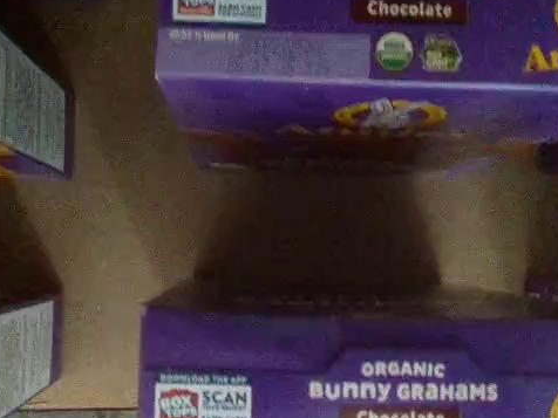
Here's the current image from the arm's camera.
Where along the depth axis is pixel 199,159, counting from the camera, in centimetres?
34.0 centimetres.
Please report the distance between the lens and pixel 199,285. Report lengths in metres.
0.318 metres.
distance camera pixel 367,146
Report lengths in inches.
10.9 inches.
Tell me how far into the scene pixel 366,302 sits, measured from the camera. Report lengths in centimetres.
25.0 centimetres.
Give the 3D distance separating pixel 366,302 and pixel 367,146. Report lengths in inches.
2.5 inches.
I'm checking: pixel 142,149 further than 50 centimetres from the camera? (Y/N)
N.
